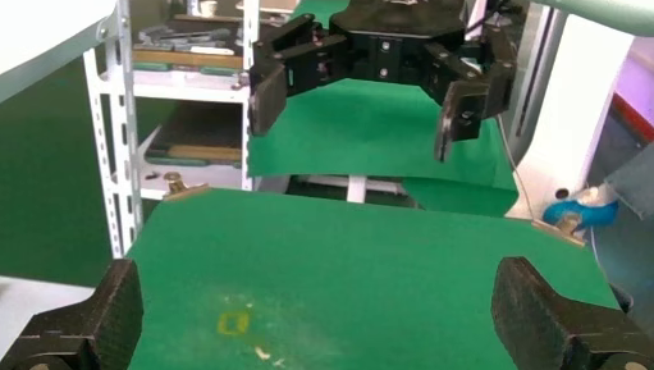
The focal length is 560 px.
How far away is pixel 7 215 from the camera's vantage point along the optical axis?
196.9cm

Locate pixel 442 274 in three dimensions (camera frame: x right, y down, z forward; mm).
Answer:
(140, 111, 692)

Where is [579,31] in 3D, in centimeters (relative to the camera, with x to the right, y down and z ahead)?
(79.0, -48.0, 188.6)

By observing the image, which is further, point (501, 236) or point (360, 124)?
point (360, 124)

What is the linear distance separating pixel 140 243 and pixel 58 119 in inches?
94.89

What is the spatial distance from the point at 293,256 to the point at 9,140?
233.3cm

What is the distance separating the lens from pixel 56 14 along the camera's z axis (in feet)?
1.813

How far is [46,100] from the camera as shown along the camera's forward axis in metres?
2.951

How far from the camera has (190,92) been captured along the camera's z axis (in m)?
1.531

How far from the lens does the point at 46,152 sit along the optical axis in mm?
2422

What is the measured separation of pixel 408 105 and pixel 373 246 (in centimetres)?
70.8

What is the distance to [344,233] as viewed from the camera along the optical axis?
750 millimetres

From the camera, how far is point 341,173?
143.0 cm

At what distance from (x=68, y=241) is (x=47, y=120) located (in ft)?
3.664

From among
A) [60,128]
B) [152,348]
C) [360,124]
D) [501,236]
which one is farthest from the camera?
[60,128]

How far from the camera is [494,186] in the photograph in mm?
1358

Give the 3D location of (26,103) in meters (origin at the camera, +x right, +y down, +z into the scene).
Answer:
(-1.615, -0.443, 2.899)

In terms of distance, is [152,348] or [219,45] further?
[219,45]

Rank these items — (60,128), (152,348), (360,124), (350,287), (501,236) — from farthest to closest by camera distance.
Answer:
(60,128), (360,124), (501,236), (350,287), (152,348)

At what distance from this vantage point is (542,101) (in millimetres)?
1995

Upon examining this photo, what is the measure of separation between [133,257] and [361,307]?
0.916 feet

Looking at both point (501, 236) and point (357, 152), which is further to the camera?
point (357, 152)

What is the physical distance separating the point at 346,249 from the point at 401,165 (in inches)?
28.27
